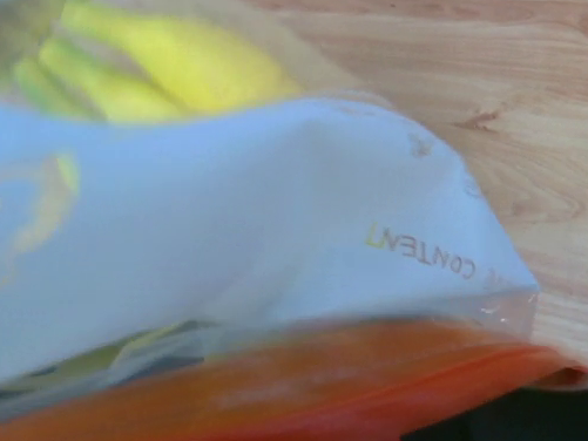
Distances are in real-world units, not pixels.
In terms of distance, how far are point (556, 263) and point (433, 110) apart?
0.106 meters

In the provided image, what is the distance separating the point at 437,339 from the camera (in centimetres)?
9.5

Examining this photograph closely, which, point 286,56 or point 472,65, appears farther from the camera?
point 286,56

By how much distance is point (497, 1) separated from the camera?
0.252 m

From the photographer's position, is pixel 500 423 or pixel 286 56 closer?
pixel 500 423

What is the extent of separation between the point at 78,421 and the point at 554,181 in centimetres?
24.6

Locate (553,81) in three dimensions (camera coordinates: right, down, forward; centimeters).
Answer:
(13.8, -7.4, 24.0)

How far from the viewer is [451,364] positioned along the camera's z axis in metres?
0.084

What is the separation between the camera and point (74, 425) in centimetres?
6.1

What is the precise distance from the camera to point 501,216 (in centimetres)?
24.4

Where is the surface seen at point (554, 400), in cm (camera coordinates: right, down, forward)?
(3.1, 2.1, 5.3)

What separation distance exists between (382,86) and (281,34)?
78mm

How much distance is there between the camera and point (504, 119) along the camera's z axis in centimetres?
24.7

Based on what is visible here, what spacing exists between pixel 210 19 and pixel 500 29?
0.613 feet

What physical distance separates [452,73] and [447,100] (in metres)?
0.016

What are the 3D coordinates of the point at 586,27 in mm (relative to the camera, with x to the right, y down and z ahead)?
(153, -101, 236)

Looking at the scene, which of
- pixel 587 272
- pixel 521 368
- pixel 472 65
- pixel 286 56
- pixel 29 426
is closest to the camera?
pixel 29 426

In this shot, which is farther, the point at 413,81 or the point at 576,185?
the point at 413,81

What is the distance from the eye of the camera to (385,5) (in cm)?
27.5

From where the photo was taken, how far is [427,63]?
0.866ft

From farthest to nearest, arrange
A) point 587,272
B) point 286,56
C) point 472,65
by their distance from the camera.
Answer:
1. point 286,56
2. point 472,65
3. point 587,272

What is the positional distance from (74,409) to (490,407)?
5.9 cm

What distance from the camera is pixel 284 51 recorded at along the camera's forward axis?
0.296 metres
